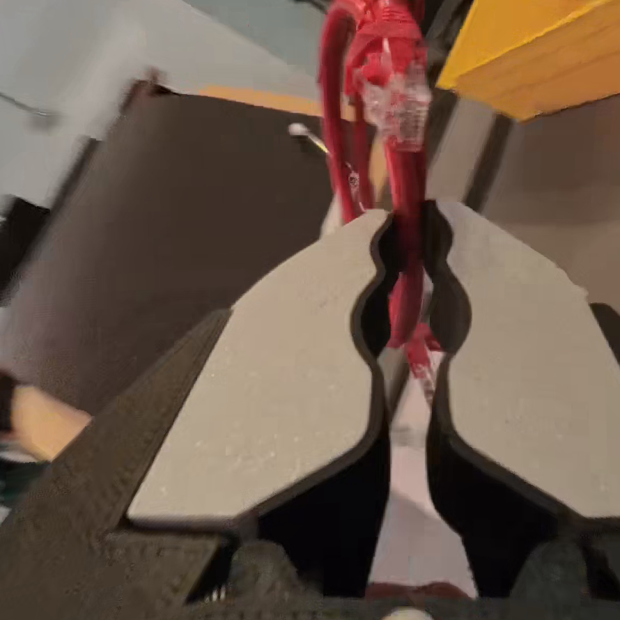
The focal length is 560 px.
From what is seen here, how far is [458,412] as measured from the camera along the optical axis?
7.5cm

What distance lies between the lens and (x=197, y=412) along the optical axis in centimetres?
8.1

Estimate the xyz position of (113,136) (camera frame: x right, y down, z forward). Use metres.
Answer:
(-0.198, -0.186, 0.621)

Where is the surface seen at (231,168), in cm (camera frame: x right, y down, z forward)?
(-6.3, -12.4, 49.1)

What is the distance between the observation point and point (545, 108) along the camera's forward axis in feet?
1.688

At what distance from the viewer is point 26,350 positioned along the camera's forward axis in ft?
1.787

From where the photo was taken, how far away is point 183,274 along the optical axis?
477 millimetres

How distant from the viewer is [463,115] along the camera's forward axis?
0.734 m

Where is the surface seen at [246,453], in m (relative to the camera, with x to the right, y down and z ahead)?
(-0.007, 0.017, 0.075)

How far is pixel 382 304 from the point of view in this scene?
4.02 inches

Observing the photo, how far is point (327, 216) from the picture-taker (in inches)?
16.36

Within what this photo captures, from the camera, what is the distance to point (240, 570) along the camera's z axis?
0.063m
